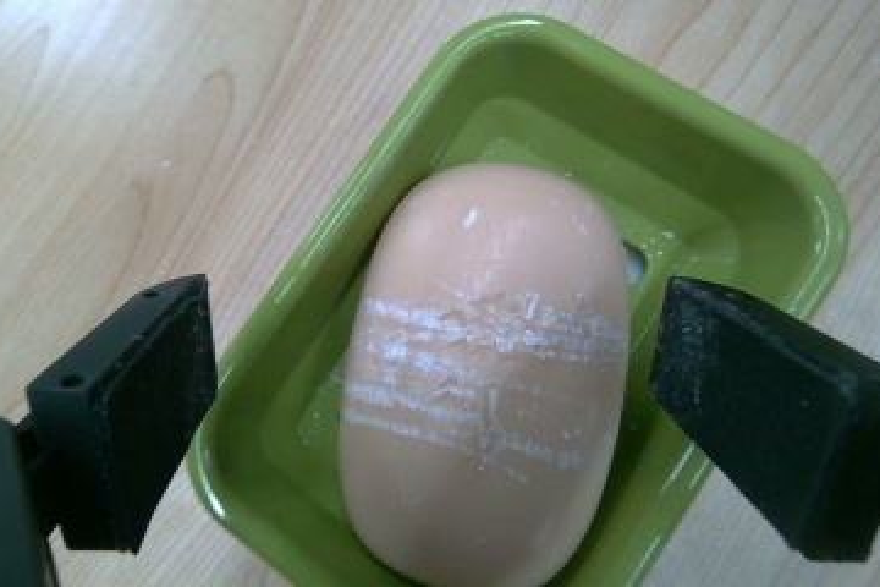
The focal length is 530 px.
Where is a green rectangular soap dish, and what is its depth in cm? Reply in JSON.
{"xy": [766, 182], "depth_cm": 11.3}
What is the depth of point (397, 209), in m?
0.121
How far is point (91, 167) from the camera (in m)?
0.163
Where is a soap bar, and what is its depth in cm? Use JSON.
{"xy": [485, 368], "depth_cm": 10.3}
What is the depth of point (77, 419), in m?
0.061
